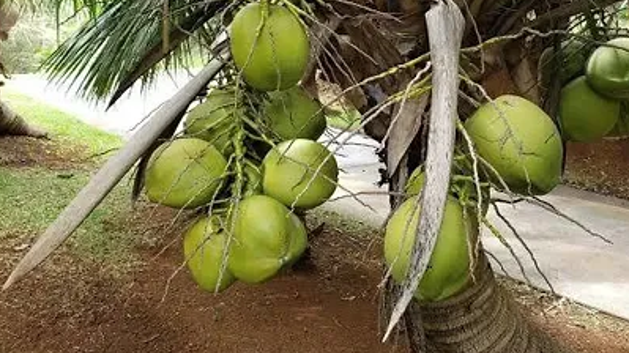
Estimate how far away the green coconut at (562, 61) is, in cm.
183.4
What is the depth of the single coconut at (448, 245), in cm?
118.9
